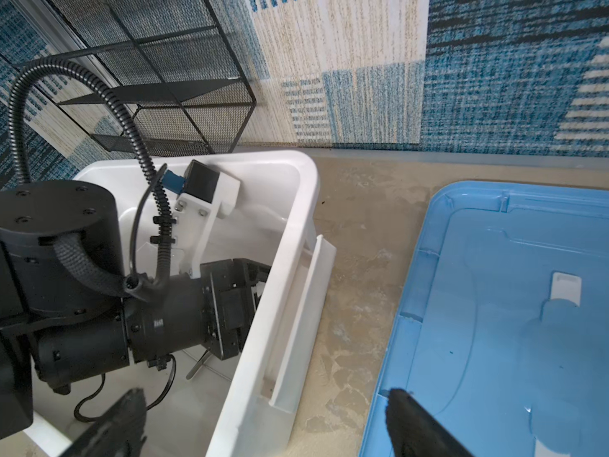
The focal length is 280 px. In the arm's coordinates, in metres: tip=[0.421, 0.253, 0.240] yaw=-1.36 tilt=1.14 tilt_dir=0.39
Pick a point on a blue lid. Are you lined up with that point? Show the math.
Blue lid: pixel (521, 348)
Going straight down, the gripper lands at: (352, 447)
Offset right in the picture ≈ 0.156 m
Offset up in the picture ≈ 0.061 m
Picture right, in the arm's axes = (cos(yaw), sin(yaw)) = (cos(-1.36), sin(-1.36)) = (0.209, -0.978)
Picture up, in the arm's axes = (-sin(yaw), cos(yaw)) = (0.978, 0.209)
Move = offset right × picture right + offset up × picture up = 0.156 × (0.209, -0.978) + 0.061 × (0.978, 0.209) = (0.092, -0.140) m
Goal = tip + move = (0.421, 0.253) + (0.092, -0.140) = (0.513, 0.113) m
Distance to move = √(0.092² + (-0.140)²) = 0.168 m
Lined up (within 0.02 m)? 0.168 ≥ 0.02, so no
